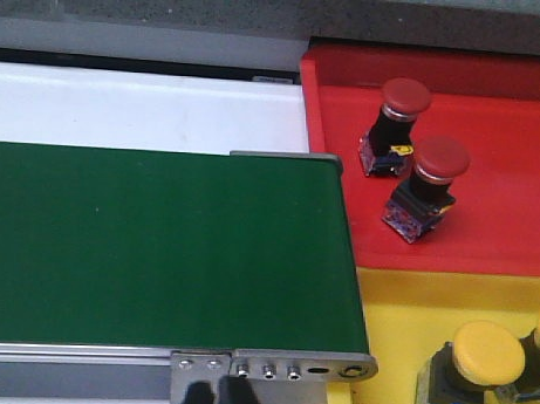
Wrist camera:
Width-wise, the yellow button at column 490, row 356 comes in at 36 mm.
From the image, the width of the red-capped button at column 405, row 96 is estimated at 35 mm.
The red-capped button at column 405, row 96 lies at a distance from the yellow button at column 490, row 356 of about 214 mm.
